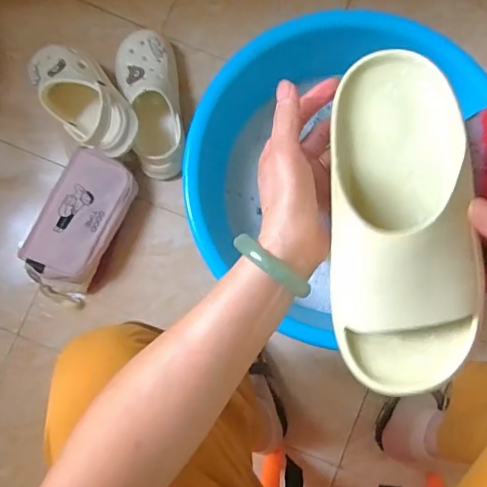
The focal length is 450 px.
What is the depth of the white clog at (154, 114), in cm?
78.0
